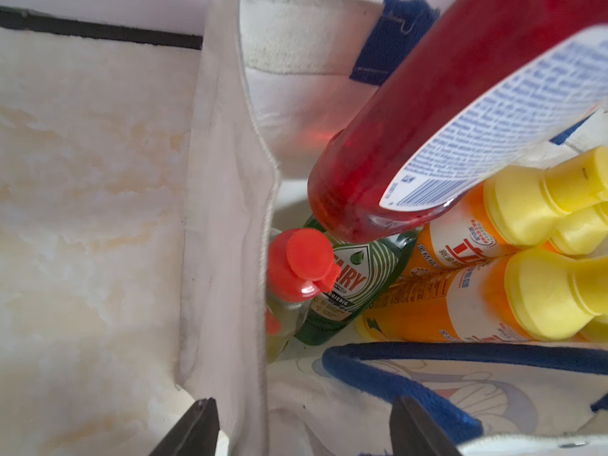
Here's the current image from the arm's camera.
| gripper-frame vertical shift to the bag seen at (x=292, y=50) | Up: 4.0 inches |
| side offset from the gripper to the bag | Left: 0.1 inches |
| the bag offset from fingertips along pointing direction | 3.2 inches |
